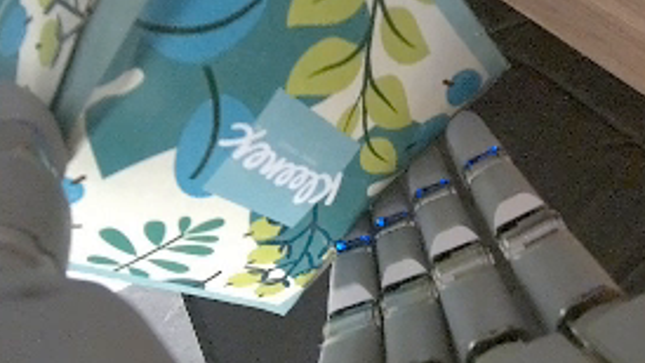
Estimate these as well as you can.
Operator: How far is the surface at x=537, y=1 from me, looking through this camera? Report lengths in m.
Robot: Around 0.703 m.
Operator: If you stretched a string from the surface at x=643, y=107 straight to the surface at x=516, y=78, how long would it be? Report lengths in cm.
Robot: roughly 19.7 cm
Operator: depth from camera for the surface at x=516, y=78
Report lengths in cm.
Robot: I'd say 78.8 cm.
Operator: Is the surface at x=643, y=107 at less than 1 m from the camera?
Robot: Yes
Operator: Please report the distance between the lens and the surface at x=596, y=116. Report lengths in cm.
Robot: 67.8 cm or so.
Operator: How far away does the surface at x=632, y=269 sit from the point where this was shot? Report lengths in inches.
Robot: About 22.9 in.
